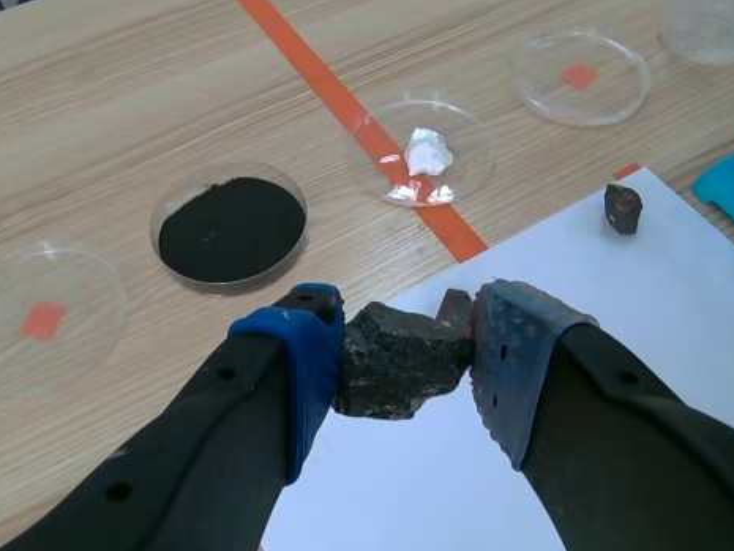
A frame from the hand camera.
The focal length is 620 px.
Calculate the distance from the spot at pixel (x=188, y=228) to the spot at pixel (x=455, y=194). (Unit: inches) -> 6.1 inches
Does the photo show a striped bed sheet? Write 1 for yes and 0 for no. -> 0
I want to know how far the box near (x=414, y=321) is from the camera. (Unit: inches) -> Can't see any box
need distance the spot at pixel (x=373, y=22) to the spot at pixel (x=229, y=386)
(Unit: inches) -> 16.6 inches
